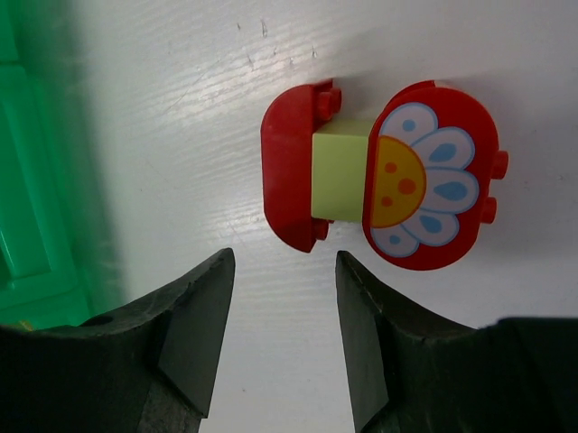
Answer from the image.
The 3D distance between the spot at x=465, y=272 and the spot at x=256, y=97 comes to 5 inches.
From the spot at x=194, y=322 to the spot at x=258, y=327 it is 5 inches.
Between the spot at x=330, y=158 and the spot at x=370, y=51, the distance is 2 inches.
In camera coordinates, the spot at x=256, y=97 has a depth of 6 inches.
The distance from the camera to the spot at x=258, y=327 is 8 inches.
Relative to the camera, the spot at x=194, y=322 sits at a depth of 4 inches.
